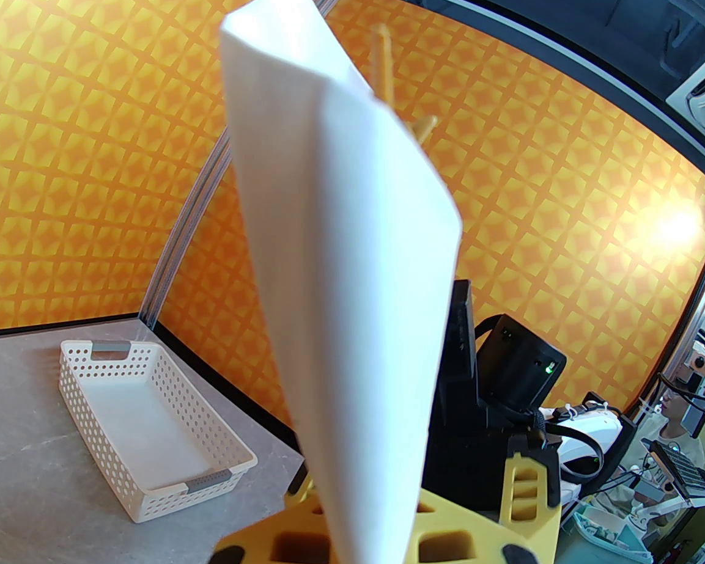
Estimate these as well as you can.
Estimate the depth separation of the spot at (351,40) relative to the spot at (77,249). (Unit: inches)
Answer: 5.7 inches
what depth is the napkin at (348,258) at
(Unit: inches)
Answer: 1.6 inches
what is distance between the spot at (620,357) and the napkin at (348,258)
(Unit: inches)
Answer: 31.0 inches
